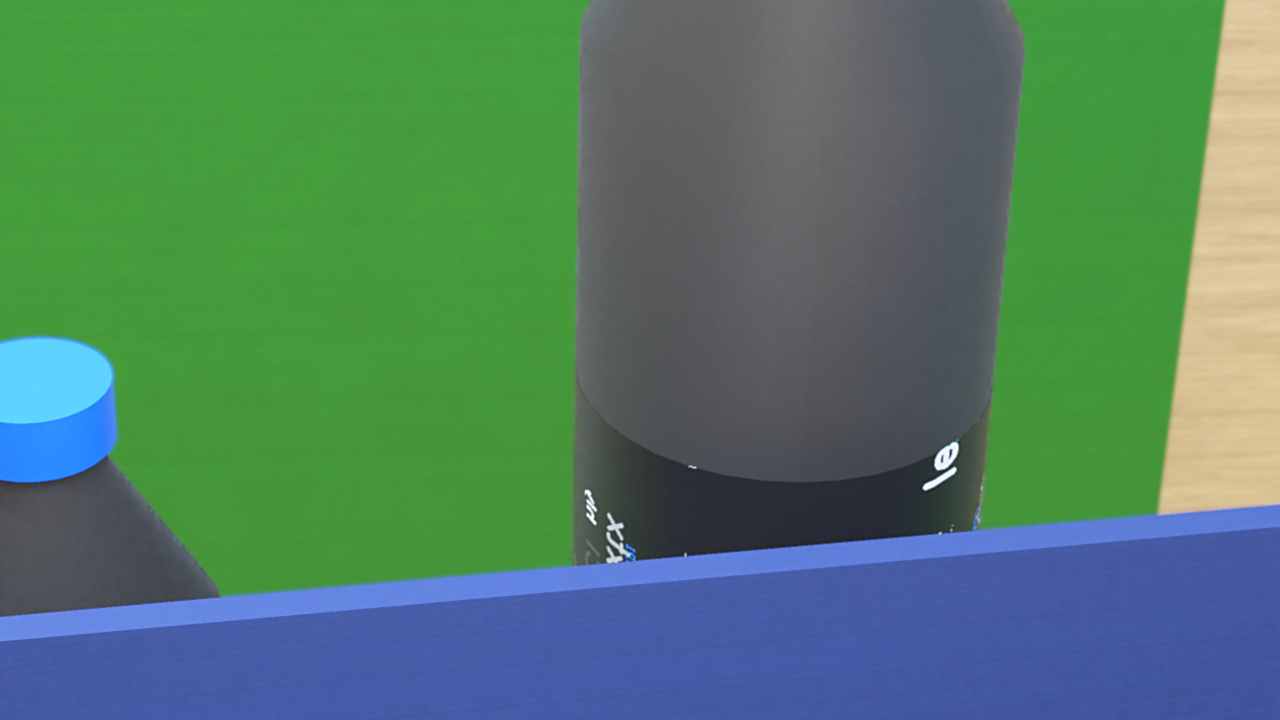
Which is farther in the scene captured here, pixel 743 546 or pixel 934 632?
pixel 743 546

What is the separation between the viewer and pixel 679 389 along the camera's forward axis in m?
0.623

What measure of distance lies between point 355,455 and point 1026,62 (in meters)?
0.461

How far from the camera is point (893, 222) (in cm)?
59.9

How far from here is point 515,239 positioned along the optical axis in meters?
1.812

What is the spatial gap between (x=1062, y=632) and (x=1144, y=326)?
130.1 cm

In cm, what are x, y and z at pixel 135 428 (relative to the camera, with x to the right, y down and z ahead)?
(-29.8, 4.0, 186.1)

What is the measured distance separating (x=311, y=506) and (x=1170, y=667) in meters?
1.330

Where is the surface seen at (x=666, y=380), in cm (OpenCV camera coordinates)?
(0.5, 0.4, 62.4)

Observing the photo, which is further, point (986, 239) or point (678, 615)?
point (986, 239)

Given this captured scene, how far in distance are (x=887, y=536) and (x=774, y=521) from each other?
2.5 centimetres

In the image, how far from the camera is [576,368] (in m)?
0.660

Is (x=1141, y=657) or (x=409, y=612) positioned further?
(x=1141, y=657)

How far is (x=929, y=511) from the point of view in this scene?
2.112 ft

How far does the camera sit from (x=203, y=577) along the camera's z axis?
62.6 centimetres

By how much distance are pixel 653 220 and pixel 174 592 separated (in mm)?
117

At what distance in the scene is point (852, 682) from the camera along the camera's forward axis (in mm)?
592

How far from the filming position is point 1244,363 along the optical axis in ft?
8.022

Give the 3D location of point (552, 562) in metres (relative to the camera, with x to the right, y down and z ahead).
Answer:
(-0.054, 0.124, 1.934)

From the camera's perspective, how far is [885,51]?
587 millimetres

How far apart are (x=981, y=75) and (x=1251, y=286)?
78.49 inches
